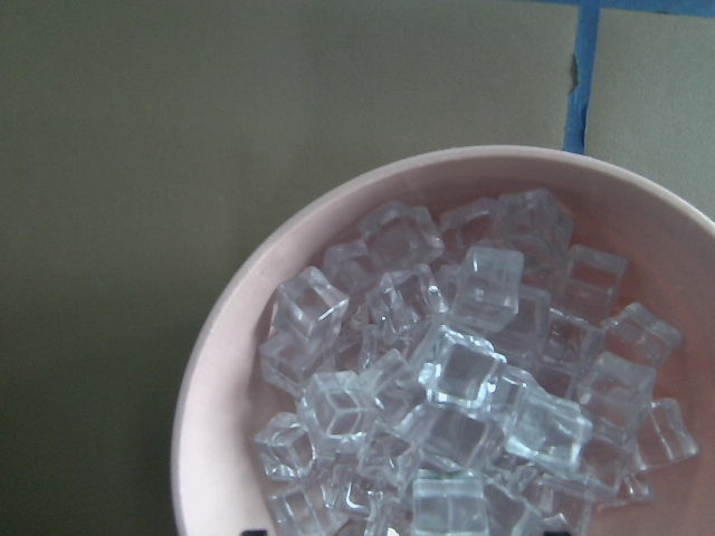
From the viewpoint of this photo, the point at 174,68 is 25.5 centimetres away.
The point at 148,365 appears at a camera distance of 26.1 centimetres.
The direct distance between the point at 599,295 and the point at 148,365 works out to 21.3 centimetres.
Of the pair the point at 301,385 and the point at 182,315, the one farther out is the point at 182,315.
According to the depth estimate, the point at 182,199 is 25.7 centimetres from the camera.
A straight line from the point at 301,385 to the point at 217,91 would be 15.1 centimetres long.
